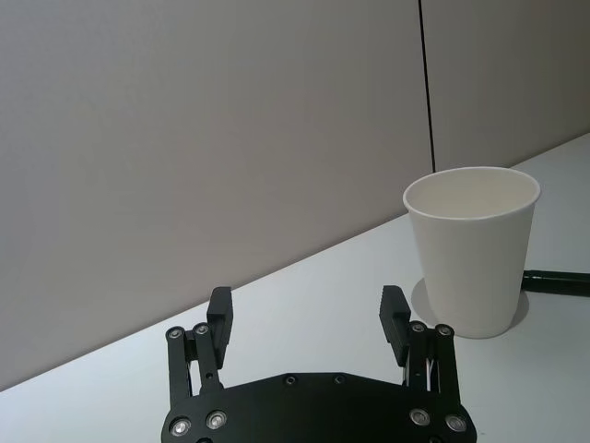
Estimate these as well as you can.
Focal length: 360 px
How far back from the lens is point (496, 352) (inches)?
10.4
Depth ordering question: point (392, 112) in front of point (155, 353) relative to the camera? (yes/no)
No.
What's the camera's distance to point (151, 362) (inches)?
13.7
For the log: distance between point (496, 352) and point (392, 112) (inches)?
11.3
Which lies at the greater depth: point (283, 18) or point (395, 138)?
point (395, 138)
